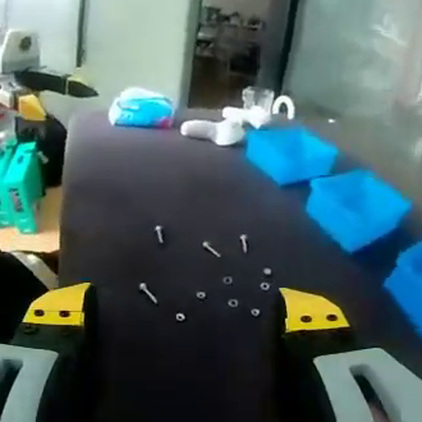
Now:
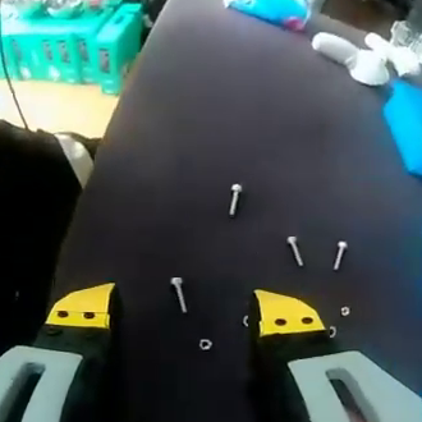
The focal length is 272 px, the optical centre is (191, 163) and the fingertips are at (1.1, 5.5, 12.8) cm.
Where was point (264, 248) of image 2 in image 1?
[190, 254]
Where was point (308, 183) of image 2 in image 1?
[204, 213]
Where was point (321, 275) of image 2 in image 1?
[237, 258]
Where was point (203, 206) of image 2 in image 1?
[140, 243]
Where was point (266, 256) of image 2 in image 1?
[195, 257]
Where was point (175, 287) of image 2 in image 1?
[143, 288]
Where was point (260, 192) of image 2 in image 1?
[174, 226]
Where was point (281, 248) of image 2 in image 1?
[202, 251]
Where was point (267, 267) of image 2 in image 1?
[198, 263]
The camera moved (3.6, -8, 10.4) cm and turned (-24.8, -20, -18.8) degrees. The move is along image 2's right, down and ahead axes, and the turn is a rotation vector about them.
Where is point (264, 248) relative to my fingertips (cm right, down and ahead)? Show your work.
Same point in image 1: (190, 254)
Lens distortion: small
Corrected for the turn = (190, 254) rotated by (24.8, 20, 18.8) degrees = (276, 146)
Parallax in y = 146 − 248 = -102 px
Pixels from centre = 146 − 163 = -17 px
Depth = (focal length × move down − pixels from centre × move ahead) ÷ parallax = (272 × (-8) − (-17) × 10.4) ÷ (-102) = (-2176 − (-176.8)) ÷ (-102) = -1999.2 ÷ (-102) = 19.6 cm
Right of the camera ≈ 5.5 cm
Down from the camera ≈ 6.5 cm
From the fingertips = (right, down, depth) − fingertips = (5.5, 6.5, 19.6) − (1.1, 5.5, 12.8) = (4.4, 1.0, 6.8) cm
Would the fingertips close on that exact spot? no
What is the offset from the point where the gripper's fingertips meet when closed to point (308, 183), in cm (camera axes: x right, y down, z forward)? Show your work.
Same point in image 1: (204, 213)
Lens distortion: small
Corrected for the turn = (204, 213) rotated by (24.8, 20, 18.8) degrees = (307, 112)
Parallax in y = 112 − 183 = -71 px
Pixels from centre = 112 − 163 = -51 px
Depth = (focal length × move down − pixels from centre × move ahead) ÷ parallax = (272 × (-8) − (-51) × 10.4) ÷ (-71) = (-2176 − (-530.4)) ÷ (-71) = -1645.6 ÷ (-71) = 23.2 cm
Right of the camera ≈ 10.7 cm
Down from the camera ≈ 1.8 cm
From the fingertips = (right, down, depth) − fingertips = (10.7, 1.8, 23.2) − (1.1, 5.5, 12.8) = (9.6, -3.7, 10.4) cm
Would the fingertips close on that exact spot? no
